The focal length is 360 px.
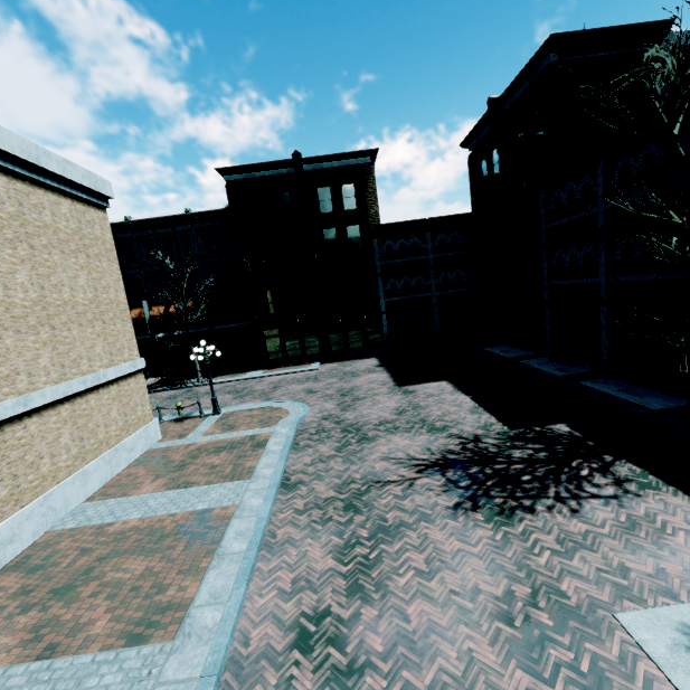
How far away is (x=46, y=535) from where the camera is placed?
29.9 feet

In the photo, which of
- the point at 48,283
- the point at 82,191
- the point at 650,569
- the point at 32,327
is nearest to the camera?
the point at 650,569

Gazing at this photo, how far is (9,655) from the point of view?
5758 millimetres

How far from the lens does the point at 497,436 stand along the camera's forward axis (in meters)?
11.3

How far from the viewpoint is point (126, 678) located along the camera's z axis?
16.6 feet

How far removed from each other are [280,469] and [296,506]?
6.56 ft

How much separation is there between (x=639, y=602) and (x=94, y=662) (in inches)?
324

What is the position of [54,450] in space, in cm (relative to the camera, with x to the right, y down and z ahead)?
(-805, 294, 1002)

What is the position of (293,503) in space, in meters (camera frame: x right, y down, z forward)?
(-1.30, 4.10, 9.15)

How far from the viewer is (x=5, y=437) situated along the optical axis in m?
8.69

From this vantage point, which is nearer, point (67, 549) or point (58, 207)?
point (67, 549)

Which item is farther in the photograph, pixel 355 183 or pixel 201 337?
pixel 201 337

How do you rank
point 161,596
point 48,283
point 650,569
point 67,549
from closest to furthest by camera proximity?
point 650,569 < point 161,596 < point 67,549 < point 48,283

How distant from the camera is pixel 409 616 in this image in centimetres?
553

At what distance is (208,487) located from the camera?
10383 mm

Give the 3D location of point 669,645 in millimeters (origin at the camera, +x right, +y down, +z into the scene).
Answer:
(4263, 3954, 4565)

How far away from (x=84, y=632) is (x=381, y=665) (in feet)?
16.5

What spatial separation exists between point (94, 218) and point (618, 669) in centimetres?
1765

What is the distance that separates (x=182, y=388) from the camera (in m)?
26.0

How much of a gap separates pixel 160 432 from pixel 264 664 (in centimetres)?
1227

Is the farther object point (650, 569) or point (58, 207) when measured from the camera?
point (58, 207)

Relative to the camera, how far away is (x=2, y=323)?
9.08 metres

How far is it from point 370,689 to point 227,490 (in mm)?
6557
